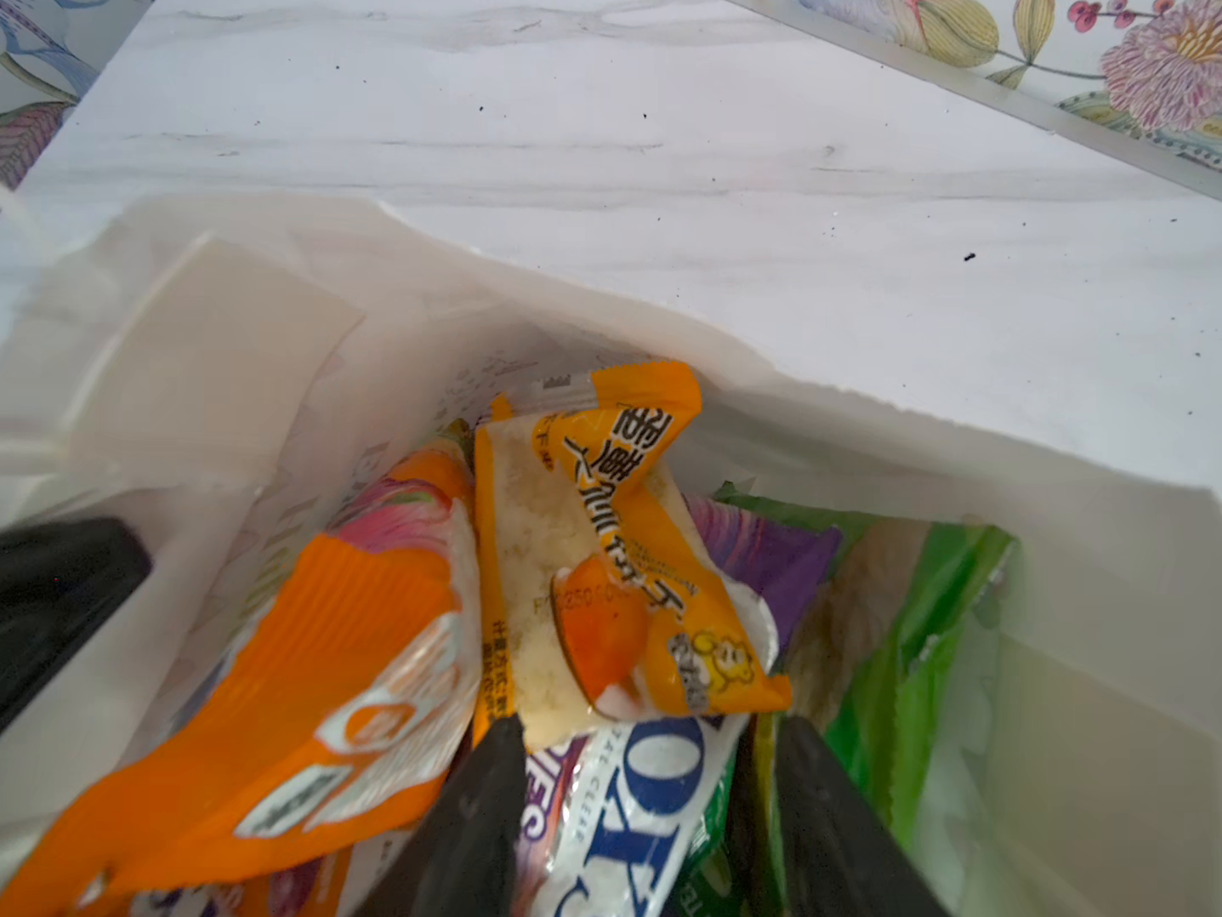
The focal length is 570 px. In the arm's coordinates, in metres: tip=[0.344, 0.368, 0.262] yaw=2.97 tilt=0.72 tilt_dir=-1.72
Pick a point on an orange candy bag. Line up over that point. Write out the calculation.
Orange candy bag: pixel (312, 754)
Going straight down, the gripper lands at: (642, 713)
Offset right in the picture ≈ -0.050 m
Offset up in the picture ≈ 0.001 m
Picture right, in the arm's axes = (cos(yaw), sin(yaw)) = (cos(2.97), sin(2.97)) = (-0.985, 0.171)
Picture up, in the arm's axes = (-sin(yaw), cos(yaw)) = (-0.171, -0.985)
Move = offset right × picture right + offset up × picture up = -0.050 × (-0.985, 0.171) + 0.001 × (-0.171, -0.985) = (0.049, -0.010) m
Target = tip + move = (0.344, 0.368) + (0.049, -0.010) = (0.393, 0.358) m
Length of the move = √(0.049² + (-0.010)²) = 0.050 m
Lined up before the move (within 0.02 m)? 0.050 ≥ 0.02, so no
